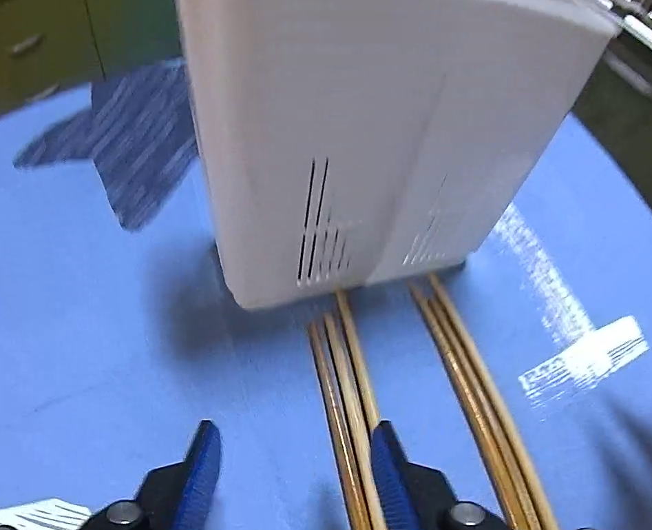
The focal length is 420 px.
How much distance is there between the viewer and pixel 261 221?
143mm

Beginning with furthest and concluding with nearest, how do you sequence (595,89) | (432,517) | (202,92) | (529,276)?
(595,89) → (529,276) → (202,92) → (432,517)

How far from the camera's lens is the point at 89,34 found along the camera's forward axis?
3.721 feet

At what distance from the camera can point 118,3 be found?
112.5 centimetres

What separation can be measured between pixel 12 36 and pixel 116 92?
1.17m

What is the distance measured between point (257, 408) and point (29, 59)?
4.817ft

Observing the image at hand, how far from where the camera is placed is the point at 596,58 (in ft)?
0.37

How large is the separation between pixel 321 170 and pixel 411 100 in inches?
1.41

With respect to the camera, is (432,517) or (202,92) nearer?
(432,517)

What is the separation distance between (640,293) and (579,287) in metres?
0.07

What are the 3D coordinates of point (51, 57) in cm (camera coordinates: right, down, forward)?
(-88.6, -74.5, 108.6)

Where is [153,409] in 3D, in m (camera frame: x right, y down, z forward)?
(-0.077, 0.063, 0.171)

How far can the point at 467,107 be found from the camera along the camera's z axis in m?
0.12

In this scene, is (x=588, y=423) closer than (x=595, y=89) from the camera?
Yes

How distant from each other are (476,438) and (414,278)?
90mm

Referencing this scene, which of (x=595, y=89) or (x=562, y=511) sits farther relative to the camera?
(x=595, y=89)

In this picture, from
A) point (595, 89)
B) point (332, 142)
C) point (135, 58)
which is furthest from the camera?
point (135, 58)

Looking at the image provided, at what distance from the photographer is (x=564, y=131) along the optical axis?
0.34 meters

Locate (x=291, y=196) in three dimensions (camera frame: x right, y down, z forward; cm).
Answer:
(-1.1, -2.3, 13.7)

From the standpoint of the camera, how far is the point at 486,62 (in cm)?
10.7

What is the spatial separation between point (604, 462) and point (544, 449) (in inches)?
1.79

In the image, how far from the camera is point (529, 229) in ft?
0.86

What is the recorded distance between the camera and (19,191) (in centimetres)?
23.6
